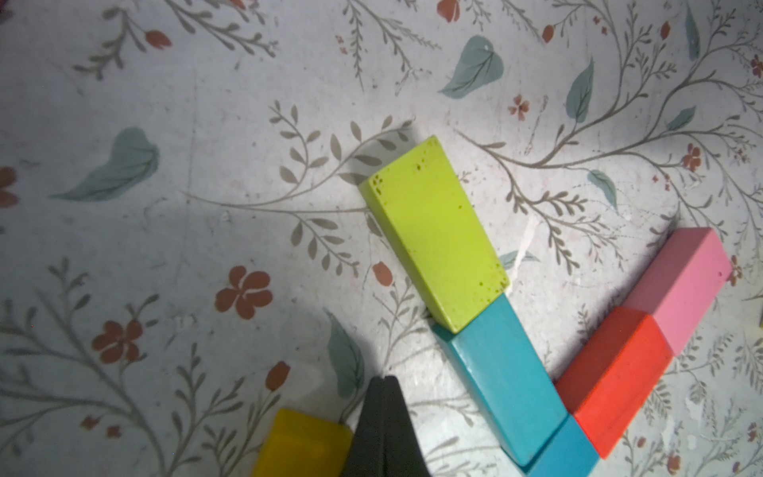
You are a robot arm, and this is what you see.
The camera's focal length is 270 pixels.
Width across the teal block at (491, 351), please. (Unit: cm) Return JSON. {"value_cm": 3.1}
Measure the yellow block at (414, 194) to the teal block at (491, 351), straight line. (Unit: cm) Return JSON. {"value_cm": 6.2}
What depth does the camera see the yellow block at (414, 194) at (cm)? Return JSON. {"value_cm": 8.9}
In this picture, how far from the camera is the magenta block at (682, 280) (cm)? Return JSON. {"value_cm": 13.2}
